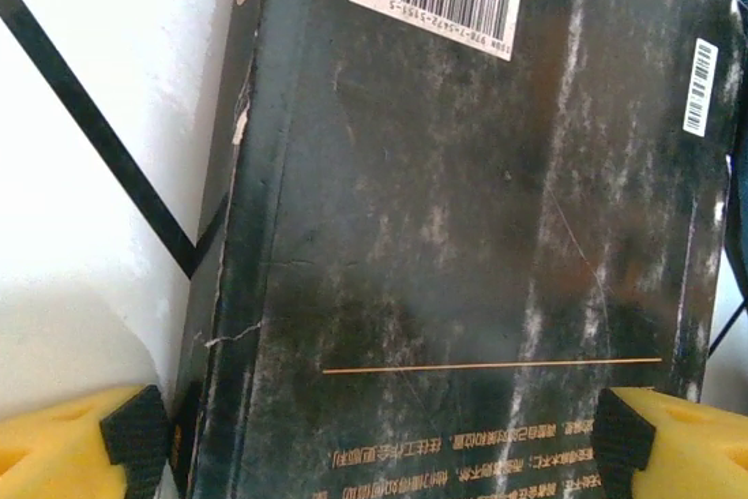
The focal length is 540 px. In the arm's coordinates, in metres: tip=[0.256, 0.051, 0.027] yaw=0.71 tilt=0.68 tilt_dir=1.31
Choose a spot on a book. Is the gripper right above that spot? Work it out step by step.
Book: at (470, 235)
Where the gripper would land: (369, 408)
Gap right in the image ≈ 0.025 m
Gap up in the image ≈ 0.030 m
Image right, in the arm's axes = (cos(yaw), sin(yaw)) = (cos(0.71), sin(0.71)) = (0.758, 0.652)
Image up, in the arm's axes = (-sin(yaw), cos(yaw)) = (-0.652, 0.758)
Move = gap right × image right + gap up × image up = 0.025 × (0.758, 0.652) + 0.030 × (-0.652, 0.758) = (-0.001, 0.039) m
New position = tip + move = (0.256, 0.051) + (-0.001, 0.039) = (0.255, 0.090) m
Length of the move = √((-0.001)² + 0.039²) = 0.039 m
Lined up (within 0.02 m)? 0.039 ≥ 0.02, so no
